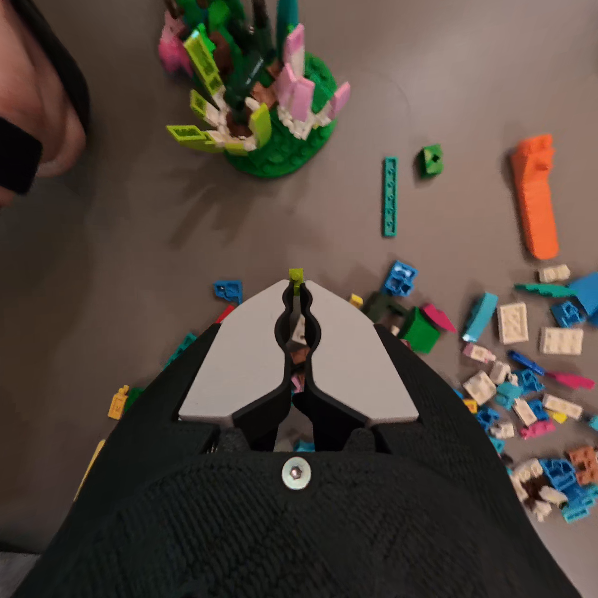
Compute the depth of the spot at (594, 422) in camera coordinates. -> About 165 mm from the camera.
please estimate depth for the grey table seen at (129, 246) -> Somewhere near 163 mm.
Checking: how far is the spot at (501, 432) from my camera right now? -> Estimated at 168 mm.
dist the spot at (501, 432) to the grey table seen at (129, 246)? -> approx 276 mm
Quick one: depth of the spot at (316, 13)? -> 151 mm, roughly.
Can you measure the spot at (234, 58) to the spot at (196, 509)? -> About 185 mm apart.
